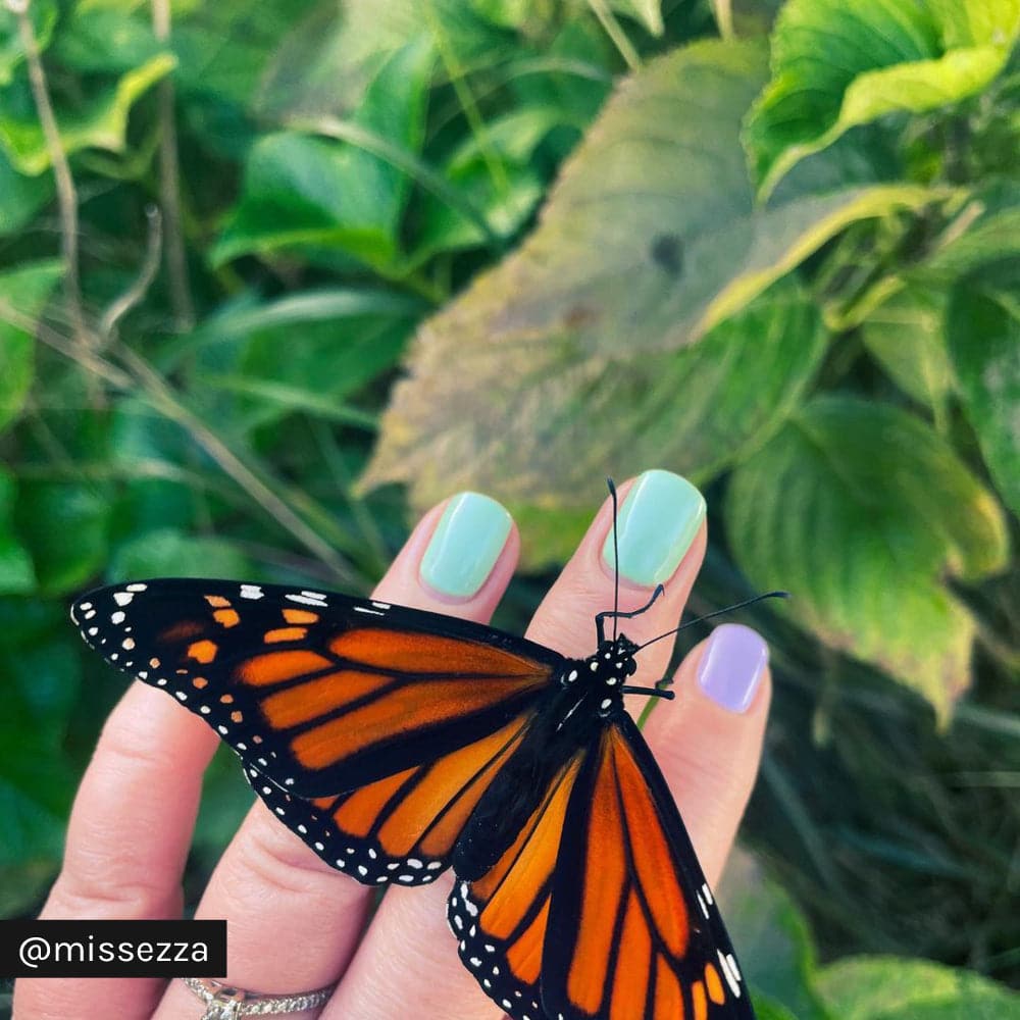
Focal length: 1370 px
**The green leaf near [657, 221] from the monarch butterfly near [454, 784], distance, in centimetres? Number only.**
6.9

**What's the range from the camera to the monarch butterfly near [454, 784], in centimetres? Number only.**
15.8

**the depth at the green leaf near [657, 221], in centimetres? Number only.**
15.9

